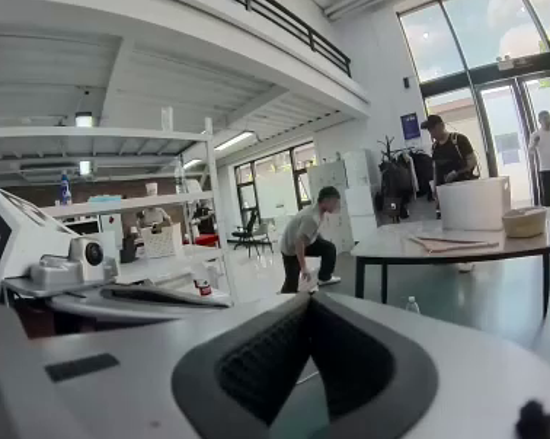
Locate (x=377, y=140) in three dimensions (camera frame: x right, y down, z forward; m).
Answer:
(1.973, -1.516, 3.770)

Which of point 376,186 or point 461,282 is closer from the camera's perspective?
point 461,282

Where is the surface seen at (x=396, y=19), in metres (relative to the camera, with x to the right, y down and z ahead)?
(2.312, -3.958, 2.862)

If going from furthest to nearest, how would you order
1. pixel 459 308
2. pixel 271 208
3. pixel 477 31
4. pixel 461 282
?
pixel 271 208, pixel 477 31, pixel 461 282, pixel 459 308

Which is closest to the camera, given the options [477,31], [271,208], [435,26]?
[477,31]

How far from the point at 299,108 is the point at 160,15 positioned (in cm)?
304.6

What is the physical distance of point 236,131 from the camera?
4.647 metres

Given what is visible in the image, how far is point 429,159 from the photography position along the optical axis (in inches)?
117.53

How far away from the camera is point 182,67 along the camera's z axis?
7.006ft

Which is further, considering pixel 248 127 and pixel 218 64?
pixel 248 127

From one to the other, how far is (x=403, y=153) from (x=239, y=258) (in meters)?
4.347

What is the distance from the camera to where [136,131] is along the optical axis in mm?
1331

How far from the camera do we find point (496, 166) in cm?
259.1

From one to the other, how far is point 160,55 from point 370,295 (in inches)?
130.96

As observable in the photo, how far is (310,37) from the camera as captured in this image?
110.30 inches

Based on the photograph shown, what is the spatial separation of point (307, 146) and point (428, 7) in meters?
4.280

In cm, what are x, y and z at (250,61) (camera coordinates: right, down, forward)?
(-28.2, -151.4, 182.5)

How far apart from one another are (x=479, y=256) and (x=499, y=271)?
185.9cm

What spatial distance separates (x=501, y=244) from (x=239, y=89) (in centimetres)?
333.7

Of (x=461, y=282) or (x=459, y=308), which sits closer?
(x=459, y=308)

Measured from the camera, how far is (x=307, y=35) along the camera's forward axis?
2792mm

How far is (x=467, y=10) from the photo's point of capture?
2.052 metres

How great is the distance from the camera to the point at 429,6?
2.505m
